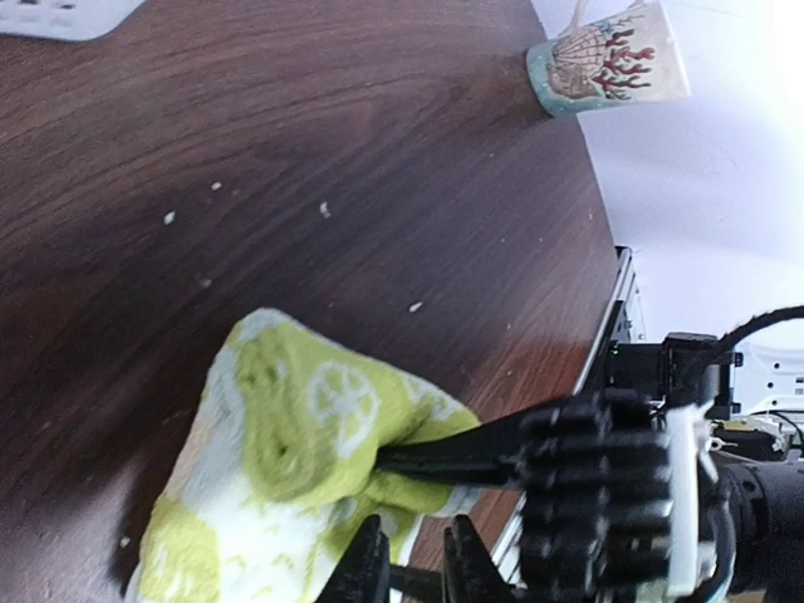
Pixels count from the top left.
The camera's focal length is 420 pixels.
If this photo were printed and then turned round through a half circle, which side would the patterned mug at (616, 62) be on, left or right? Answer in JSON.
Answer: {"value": "left"}
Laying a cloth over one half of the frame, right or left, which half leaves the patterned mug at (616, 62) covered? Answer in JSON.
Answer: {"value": "right"}
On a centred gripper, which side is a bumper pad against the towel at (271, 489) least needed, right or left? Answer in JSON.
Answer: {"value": "right"}
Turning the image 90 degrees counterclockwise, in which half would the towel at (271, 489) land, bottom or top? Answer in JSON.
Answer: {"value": "bottom"}
